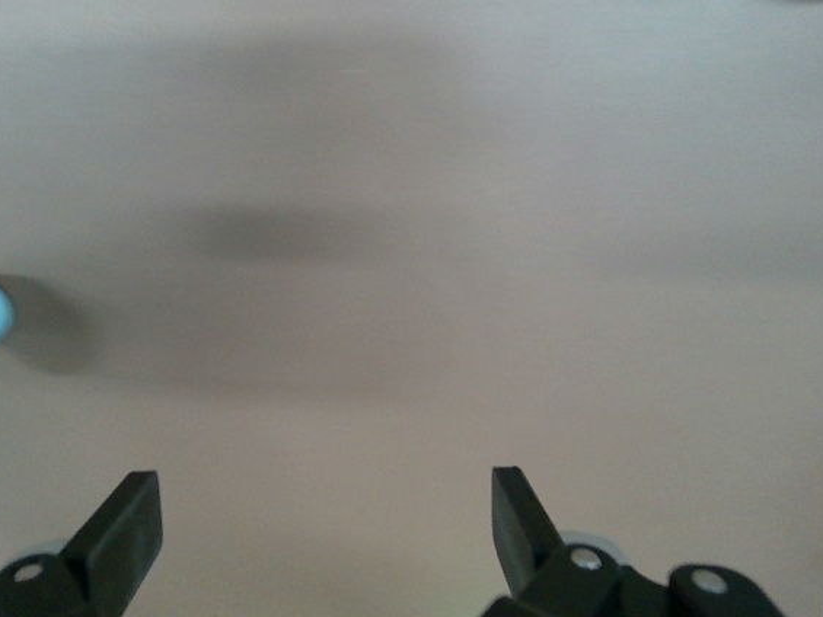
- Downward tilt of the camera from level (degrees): 63 deg
